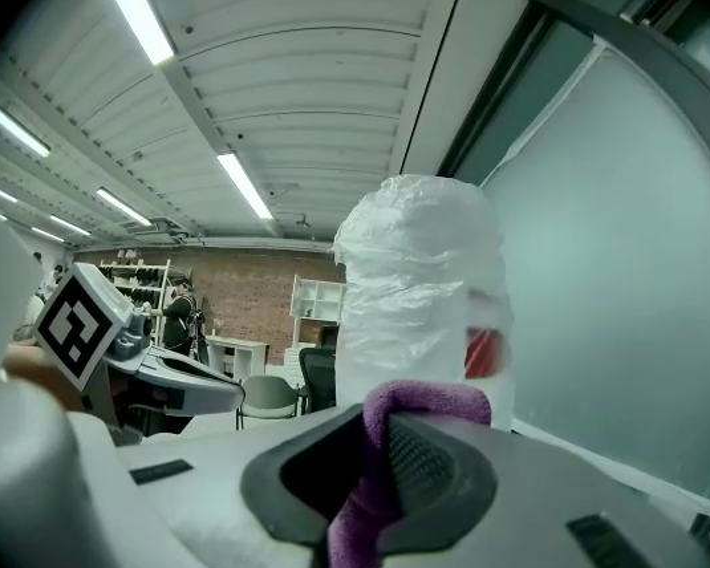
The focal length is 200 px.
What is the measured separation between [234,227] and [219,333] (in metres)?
1.947

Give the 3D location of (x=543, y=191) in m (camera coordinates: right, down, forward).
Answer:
(0.689, -0.369, 0.538)

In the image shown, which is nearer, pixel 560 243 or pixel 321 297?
pixel 560 243

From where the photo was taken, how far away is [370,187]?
2406 millimetres

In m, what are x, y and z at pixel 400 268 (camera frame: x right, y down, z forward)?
(0.044, -0.015, 0.193)

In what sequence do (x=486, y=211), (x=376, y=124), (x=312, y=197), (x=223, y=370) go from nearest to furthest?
(x=486, y=211), (x=376, y=124), (x=312, y=197), (x=223, y=370)

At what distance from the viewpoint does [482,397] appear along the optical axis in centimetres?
8.4

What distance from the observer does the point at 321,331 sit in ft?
3.808

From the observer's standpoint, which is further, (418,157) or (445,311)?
(418,157)

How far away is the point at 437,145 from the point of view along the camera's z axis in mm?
1387

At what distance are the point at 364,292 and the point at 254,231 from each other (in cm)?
389.2

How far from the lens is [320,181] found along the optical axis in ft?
7.736

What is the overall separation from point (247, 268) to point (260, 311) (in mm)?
843

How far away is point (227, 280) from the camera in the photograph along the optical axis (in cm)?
355.5

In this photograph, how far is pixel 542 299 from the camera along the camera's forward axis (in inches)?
21.05

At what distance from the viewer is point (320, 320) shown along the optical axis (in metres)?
3.304

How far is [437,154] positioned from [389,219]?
174.7cm

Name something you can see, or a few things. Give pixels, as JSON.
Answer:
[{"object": "purple cloth", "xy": [353, 535]}]
